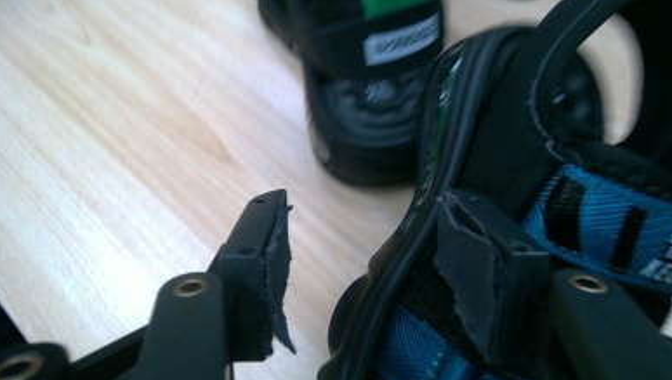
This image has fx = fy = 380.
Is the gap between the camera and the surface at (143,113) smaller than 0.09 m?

Nope

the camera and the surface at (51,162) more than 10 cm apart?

Yep

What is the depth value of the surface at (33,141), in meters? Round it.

I'd estimate 0.21 m.

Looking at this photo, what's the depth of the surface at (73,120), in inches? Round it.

Somewhere near 9 in.

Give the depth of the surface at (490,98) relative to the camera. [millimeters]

Depth: 106 mm.

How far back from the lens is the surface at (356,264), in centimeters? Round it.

17 cm, roughly.

